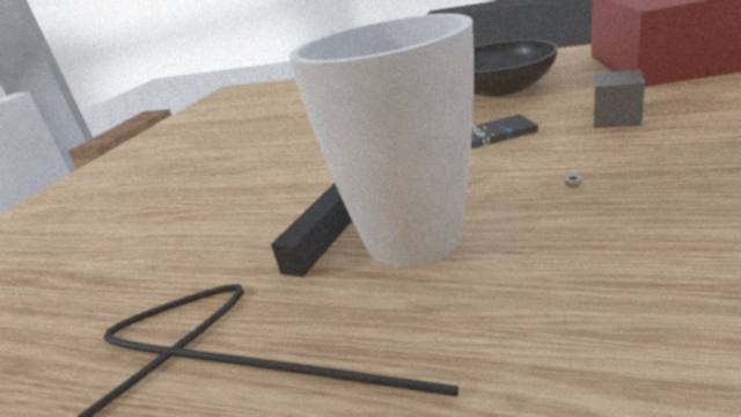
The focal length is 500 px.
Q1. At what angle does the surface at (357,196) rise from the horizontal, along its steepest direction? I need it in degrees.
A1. About 80 degrees.

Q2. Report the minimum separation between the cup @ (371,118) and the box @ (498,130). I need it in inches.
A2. About 4 inches.

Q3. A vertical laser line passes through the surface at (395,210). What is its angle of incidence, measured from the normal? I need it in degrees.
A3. About 80 degrees.

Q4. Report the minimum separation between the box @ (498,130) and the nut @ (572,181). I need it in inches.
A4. About 4 inches.

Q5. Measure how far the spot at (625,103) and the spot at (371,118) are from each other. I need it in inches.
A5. About 11 inches.

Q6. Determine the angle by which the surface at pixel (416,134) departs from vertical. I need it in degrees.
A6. About 7 degrees.

